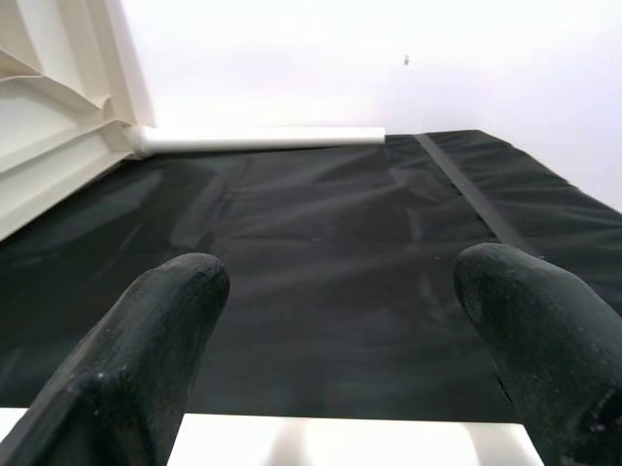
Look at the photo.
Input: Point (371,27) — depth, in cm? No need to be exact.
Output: Its depth is about 53 cm.
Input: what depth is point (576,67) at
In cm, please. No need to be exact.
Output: The camera is 54 cm from point (576,67).
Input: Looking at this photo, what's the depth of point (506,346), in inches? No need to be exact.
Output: 3 in from the camera.
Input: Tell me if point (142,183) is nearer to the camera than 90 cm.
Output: yep
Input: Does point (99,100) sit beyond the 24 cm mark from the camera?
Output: yep
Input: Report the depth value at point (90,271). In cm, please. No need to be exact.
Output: 30 cm or so.
